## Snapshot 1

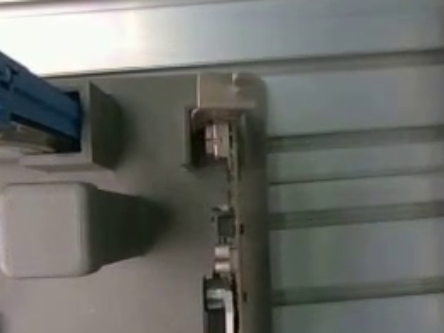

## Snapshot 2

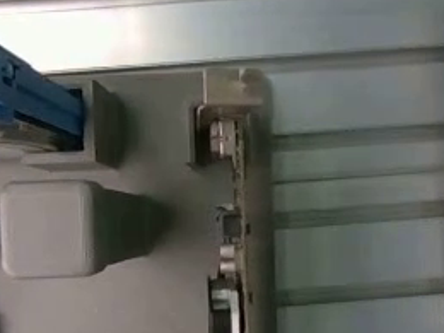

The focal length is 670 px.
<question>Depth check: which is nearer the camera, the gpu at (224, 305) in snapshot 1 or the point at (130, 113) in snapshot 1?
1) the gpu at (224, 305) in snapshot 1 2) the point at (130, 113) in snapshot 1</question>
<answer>1) the gpu at (224, 305) in snapshot 1</answer>
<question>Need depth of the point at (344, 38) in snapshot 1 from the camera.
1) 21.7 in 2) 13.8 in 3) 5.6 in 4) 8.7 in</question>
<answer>2) 13.8 in</answer>
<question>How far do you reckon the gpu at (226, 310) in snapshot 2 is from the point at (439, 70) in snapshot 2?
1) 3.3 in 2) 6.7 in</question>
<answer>2) 6.7 in</answer>
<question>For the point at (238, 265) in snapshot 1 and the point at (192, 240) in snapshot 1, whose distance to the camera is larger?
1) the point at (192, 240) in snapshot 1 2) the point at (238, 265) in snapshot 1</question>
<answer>1) the point at (192, 240) in snapshot 1</answer>
